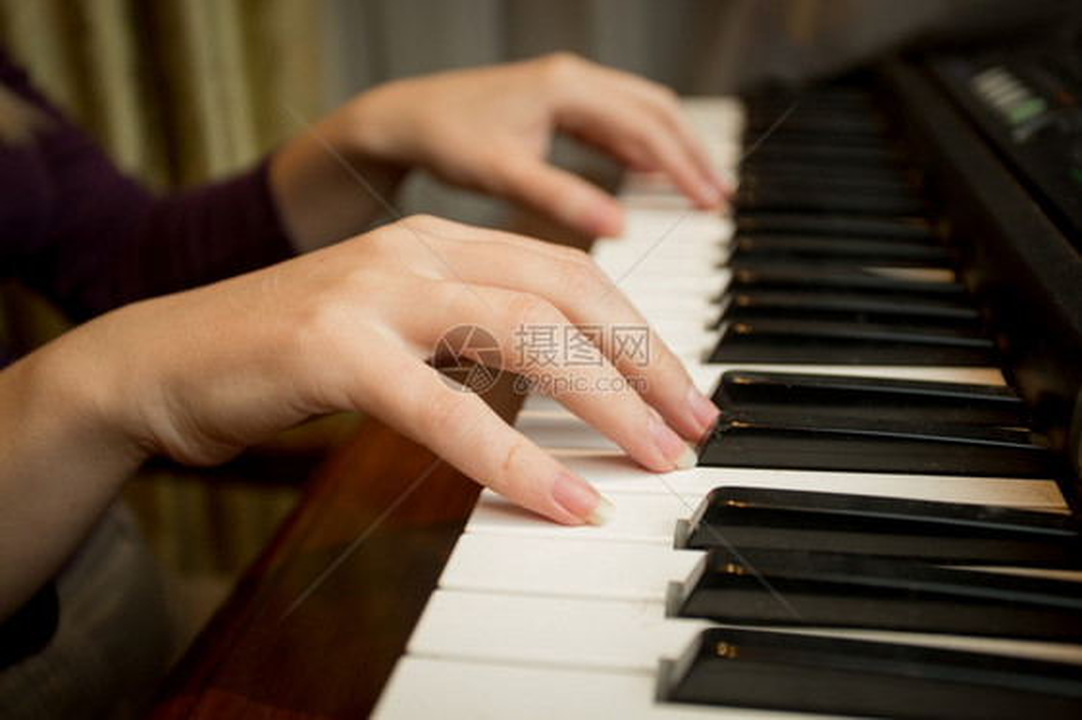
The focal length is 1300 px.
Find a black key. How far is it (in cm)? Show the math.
Location: (873, 445)
Edge pixels: (707, 437), (1054, 457)
Size in pixels = sqrt((1054 - 707)^2 + (457 - 437)^2) = 348 px
True size ≈ 8.7 cm
Depth = focal length * true size / size in pixels = 1300 * 8.7 / 348 = 32.5 cm
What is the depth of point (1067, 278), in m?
0.340
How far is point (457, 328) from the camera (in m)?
0.326
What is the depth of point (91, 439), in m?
0.331
